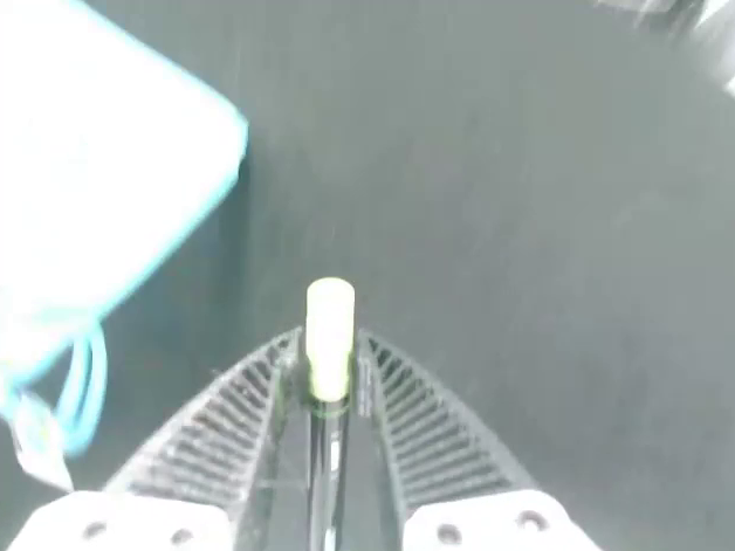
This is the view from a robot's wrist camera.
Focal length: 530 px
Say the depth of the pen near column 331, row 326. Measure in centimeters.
About 12.0cm.
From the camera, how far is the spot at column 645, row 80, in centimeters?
About 40.0cm.
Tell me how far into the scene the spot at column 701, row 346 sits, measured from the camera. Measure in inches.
About 13.4in.
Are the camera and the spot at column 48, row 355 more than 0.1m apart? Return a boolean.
True
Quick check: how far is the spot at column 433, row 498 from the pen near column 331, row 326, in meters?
About 0.047m.
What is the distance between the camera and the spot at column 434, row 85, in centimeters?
About 35.8cm.
